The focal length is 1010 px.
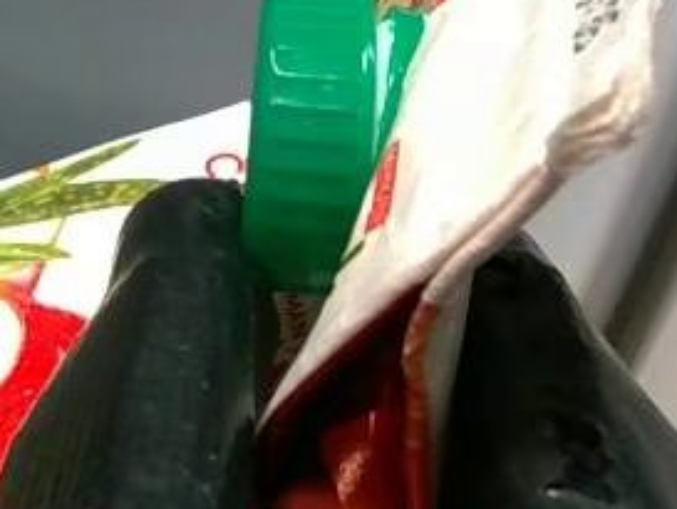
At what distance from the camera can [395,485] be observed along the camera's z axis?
2.67 inches

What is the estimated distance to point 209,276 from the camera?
0.07 metres

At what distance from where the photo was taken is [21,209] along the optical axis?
113 mm

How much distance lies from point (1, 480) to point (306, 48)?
0.04 m

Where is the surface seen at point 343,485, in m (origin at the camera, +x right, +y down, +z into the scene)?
(0.000, 0.015, 0.068)

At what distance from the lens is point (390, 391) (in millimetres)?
68

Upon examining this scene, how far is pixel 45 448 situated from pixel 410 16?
4.5 cm

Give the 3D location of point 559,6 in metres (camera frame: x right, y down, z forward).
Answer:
(0.014, -0.016, 0.066)

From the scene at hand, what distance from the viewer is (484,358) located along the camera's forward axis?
0.07 m

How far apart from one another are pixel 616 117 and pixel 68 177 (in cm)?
7.7

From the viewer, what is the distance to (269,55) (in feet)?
0.28

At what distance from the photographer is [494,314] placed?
70mm

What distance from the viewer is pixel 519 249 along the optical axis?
0.256ft

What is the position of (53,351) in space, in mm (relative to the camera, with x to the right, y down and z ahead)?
(-27, 9, 94)

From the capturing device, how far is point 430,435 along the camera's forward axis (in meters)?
0.07
